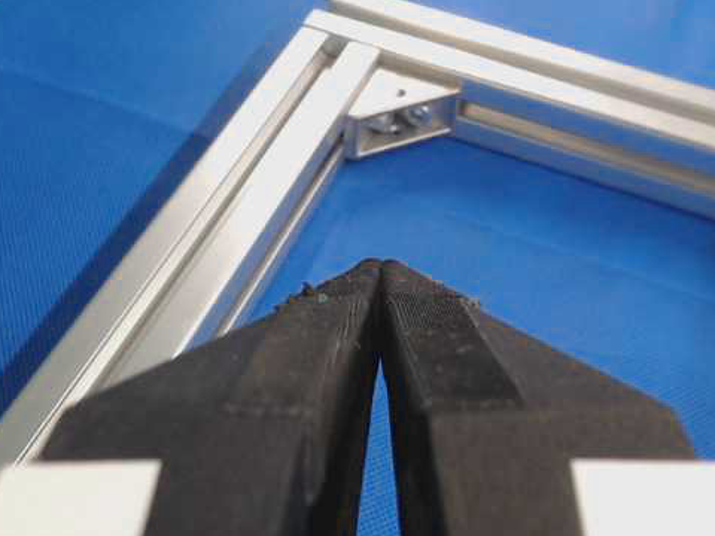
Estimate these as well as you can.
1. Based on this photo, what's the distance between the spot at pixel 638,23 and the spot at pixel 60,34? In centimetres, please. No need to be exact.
Best guess: 23 cm.
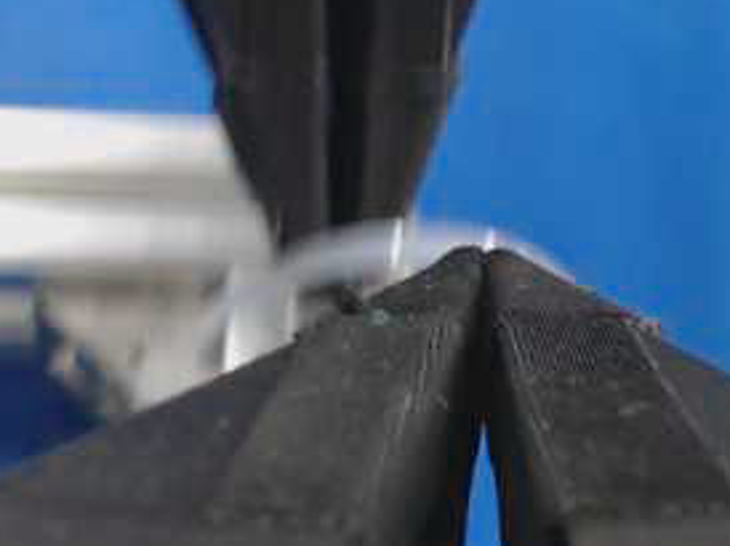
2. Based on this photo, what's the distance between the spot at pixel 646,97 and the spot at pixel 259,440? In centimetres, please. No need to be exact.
Best guess: 25 cm.
